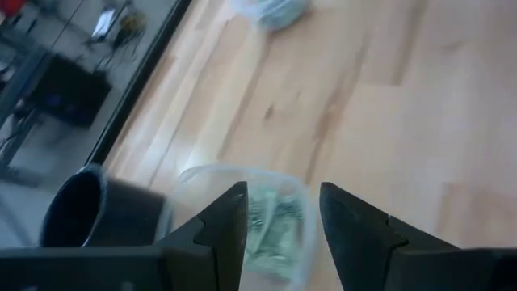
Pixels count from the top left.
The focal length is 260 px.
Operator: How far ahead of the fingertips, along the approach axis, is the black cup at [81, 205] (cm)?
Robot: I'd say 15 centimetres.
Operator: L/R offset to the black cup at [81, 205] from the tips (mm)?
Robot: It's 209 millimetres left.
